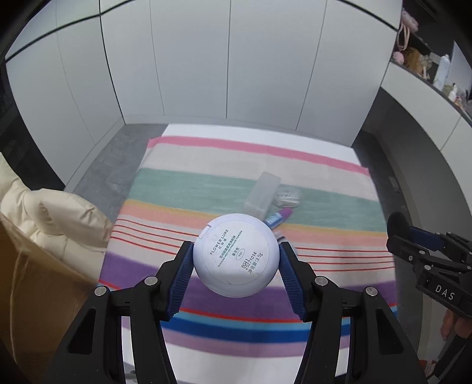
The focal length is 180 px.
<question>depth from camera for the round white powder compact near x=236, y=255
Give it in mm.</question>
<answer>Close to 105 millimeters.</answer>
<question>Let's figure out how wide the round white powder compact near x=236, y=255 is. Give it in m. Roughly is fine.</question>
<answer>About 0.05 meters.</answer>
